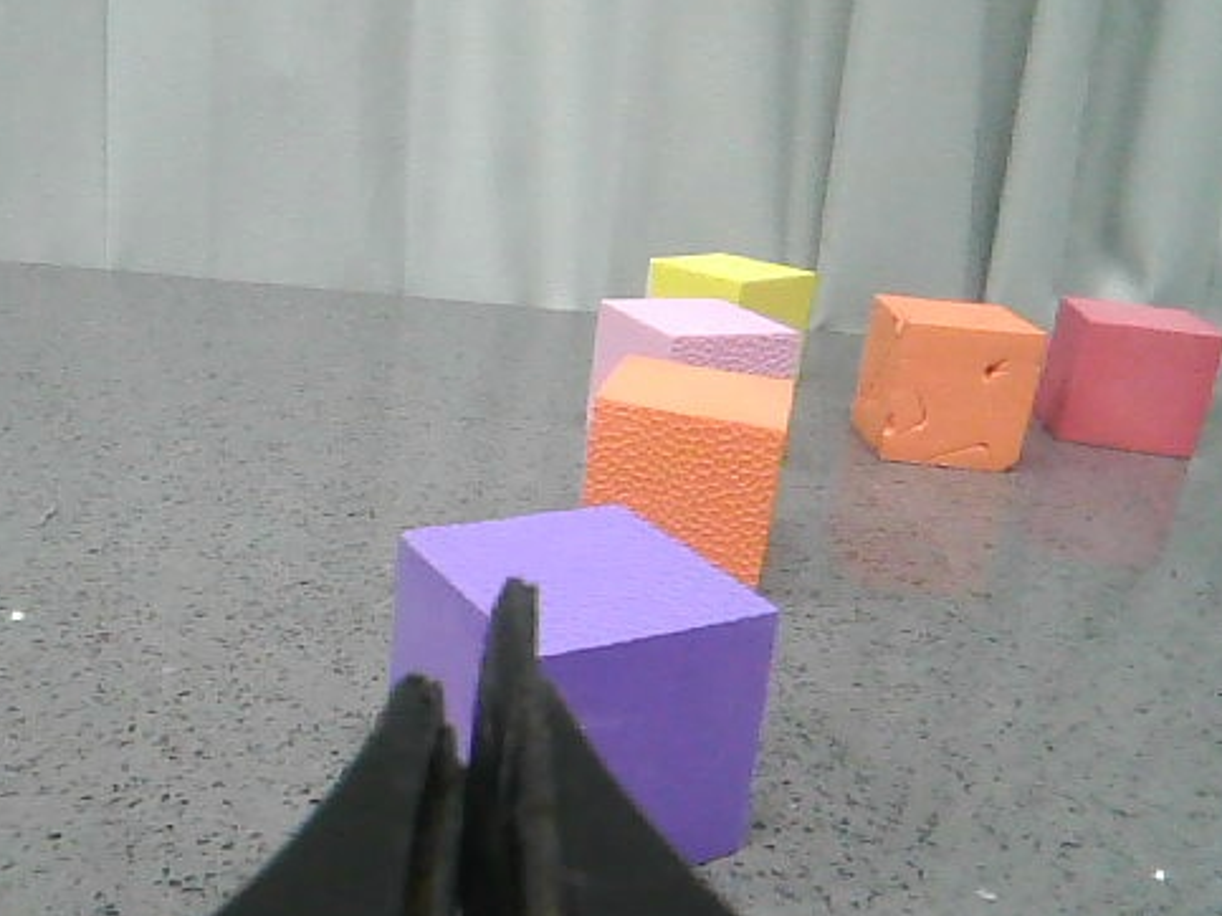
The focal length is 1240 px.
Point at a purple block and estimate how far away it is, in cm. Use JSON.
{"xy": [593, 669], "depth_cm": 23.4}
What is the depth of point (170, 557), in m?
0.391
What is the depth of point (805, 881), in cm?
26.7
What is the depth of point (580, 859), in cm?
7.9
